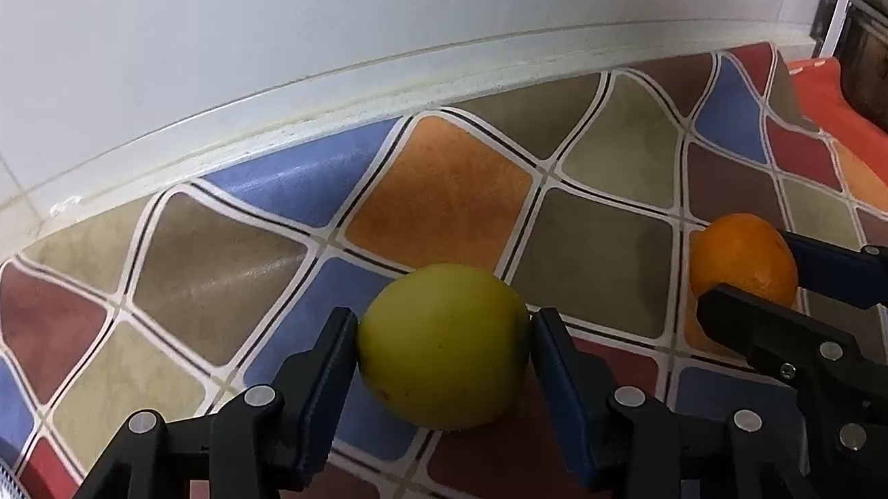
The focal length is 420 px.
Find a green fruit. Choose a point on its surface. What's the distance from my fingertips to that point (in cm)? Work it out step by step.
Where the fingertips would meet: at (443, 320), depth ≈ 13.1 cm
Green fruit: at (442, 342), depth ≈ 9.5 cm
Forward = object depth − fingertip depth = 9.5 − 13.1 = -3.6 cm
Right of the fingertips ≈ 0.0 cm
Down from the fingertips ≈ -0.4 cm
Distance = √(forward² + right² + down²) = √((-3.6)² + 0.0² + (-0.4)²) = 3.6 cm
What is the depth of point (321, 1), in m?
0.152
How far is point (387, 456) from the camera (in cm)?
10.9
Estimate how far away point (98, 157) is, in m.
0.141
